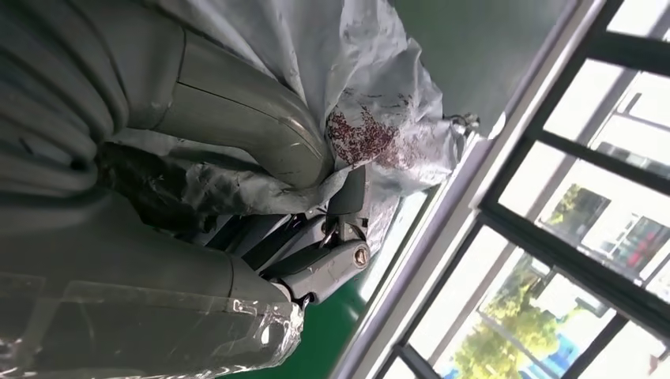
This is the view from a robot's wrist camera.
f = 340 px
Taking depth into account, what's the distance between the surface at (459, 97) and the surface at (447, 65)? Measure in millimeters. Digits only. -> 73
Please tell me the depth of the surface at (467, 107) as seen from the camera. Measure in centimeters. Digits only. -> 53.4
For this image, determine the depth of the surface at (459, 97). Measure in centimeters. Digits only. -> 50.2
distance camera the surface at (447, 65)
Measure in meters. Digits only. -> 0.445
